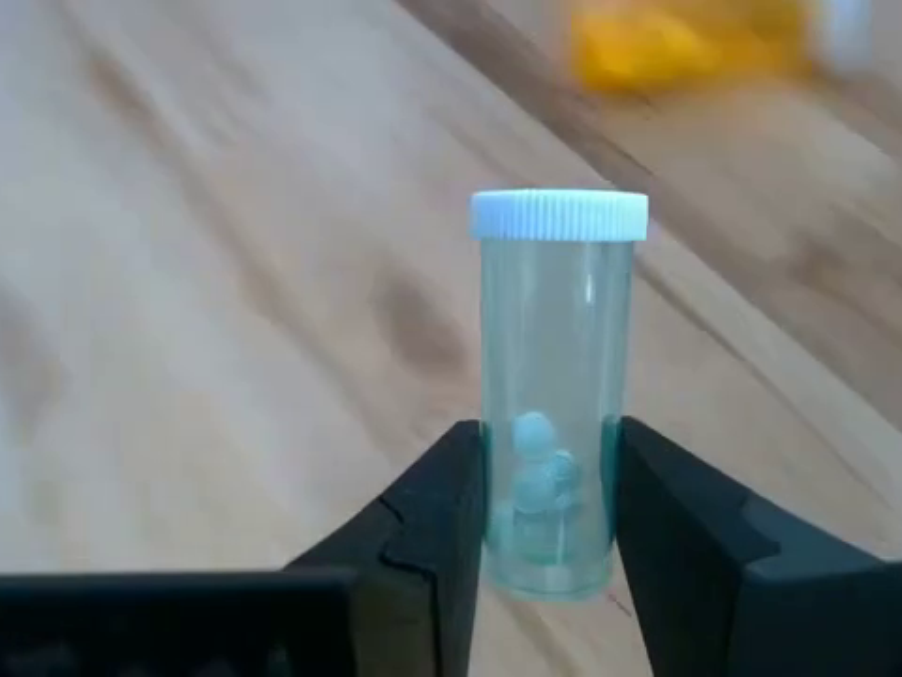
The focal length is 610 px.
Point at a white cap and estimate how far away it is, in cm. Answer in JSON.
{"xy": [515, 215], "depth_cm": 8.7}
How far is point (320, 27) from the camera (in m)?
0.204
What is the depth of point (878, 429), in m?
0.129
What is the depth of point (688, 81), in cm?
15.2
